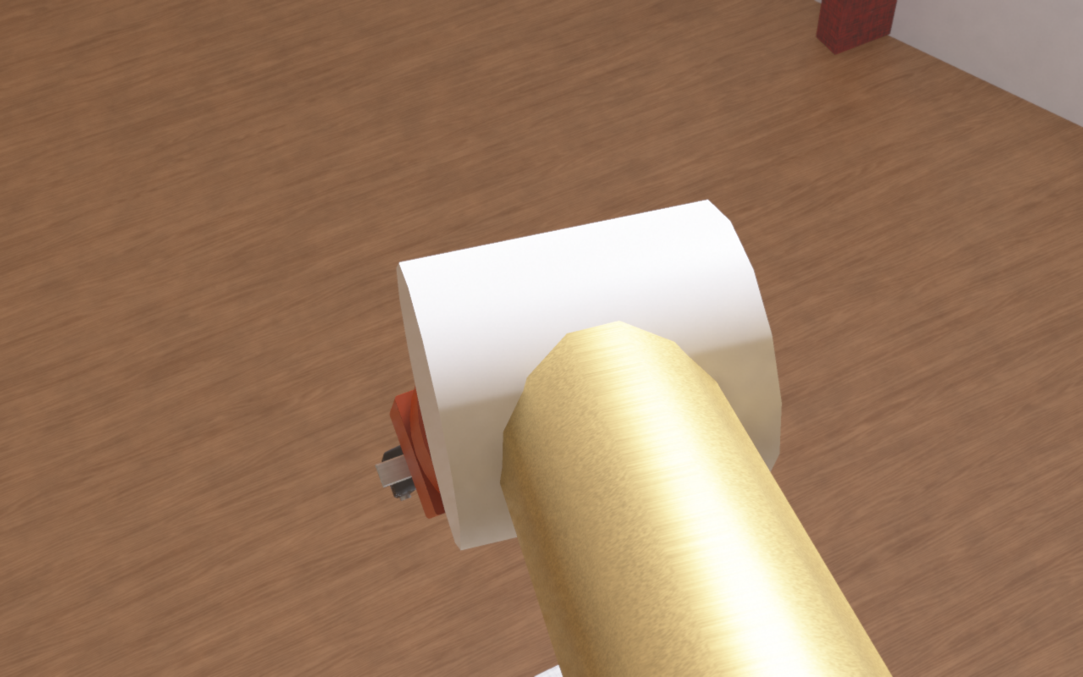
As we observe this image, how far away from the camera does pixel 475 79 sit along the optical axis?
246.1 centimetres

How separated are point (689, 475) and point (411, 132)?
2.16 m

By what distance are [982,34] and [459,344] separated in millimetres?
2264

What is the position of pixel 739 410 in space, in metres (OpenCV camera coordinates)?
(0.044, 0.016, 0.315)

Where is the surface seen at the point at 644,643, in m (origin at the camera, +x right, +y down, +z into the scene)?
(0.017, 0.050, 0.235)

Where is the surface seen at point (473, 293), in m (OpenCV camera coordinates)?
(-0.015, -0.010, 0.313)

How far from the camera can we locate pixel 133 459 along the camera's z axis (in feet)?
6.43

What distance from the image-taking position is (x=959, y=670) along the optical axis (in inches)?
68.32

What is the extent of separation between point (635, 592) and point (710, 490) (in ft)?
0.09

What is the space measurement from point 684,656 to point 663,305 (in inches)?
4.04

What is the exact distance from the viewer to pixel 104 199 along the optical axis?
7.509ft

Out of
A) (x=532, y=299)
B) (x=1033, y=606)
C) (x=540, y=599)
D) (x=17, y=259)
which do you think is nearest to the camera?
(x=540, y=599)

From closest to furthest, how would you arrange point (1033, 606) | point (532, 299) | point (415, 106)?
1. point (532, 299)
2. point (1033, 606)
3. point (415, 106)

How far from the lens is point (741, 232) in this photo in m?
2.21

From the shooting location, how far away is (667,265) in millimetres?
318

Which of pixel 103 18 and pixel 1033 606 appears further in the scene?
pixel 103 18

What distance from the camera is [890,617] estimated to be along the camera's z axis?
1.78 metres

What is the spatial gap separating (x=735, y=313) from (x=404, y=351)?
177.8 centimetres

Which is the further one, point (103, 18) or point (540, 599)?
point (103, 18)

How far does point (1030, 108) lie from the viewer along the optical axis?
238.4cm

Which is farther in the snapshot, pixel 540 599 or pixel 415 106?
pixel 415 106

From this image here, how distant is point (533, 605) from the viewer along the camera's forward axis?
5.918ft

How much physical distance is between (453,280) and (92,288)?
196.6cm
